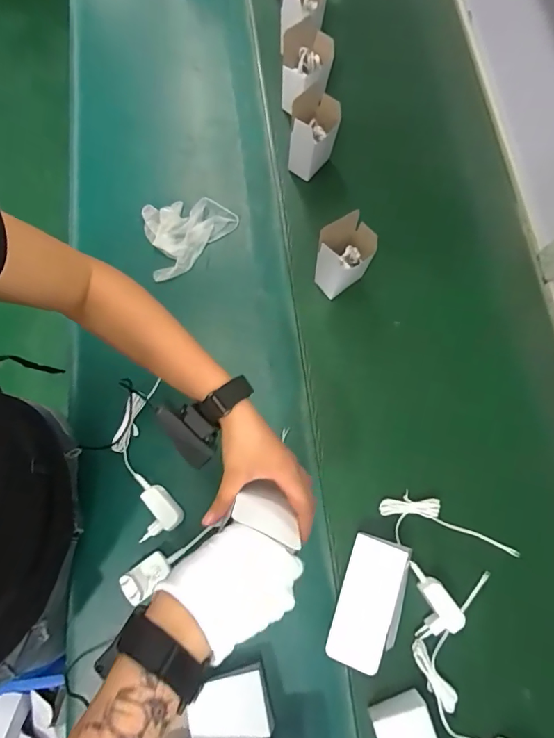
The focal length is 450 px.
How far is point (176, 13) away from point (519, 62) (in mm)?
1175

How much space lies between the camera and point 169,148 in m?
0.817

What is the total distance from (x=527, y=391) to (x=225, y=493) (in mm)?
548

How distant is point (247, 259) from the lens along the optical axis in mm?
716

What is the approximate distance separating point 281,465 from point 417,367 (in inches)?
17.86

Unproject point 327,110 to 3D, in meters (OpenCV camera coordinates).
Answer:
(0.078, -0.403, 0.692)

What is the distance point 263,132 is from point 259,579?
2.350 ft

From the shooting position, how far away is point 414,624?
585 millimetres

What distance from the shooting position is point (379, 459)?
2.554ft

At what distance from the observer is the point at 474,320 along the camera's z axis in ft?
2.516

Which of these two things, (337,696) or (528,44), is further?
(528,44)

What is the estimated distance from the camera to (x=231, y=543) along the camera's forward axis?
345 mm

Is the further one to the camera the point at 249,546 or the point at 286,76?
the point at 286,76

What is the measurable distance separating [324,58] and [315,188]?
201 mm

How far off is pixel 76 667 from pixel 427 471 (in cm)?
57.6

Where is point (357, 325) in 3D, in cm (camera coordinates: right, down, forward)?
(14.6, -8.0, 81.9)

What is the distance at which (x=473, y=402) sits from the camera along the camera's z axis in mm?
761

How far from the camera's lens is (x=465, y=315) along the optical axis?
774 mm

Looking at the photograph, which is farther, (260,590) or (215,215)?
(215,215)

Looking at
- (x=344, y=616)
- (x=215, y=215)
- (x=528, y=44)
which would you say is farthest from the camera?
(x=528, y=44)

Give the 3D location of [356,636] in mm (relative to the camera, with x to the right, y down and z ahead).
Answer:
(94, 320, 545)

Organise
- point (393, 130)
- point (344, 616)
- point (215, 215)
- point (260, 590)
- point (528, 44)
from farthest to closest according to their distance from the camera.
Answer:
point (528, 44) > point (393, 130) > point (215, 215) > point (344, 616) > point (260, 590)

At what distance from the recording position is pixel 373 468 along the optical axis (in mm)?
770
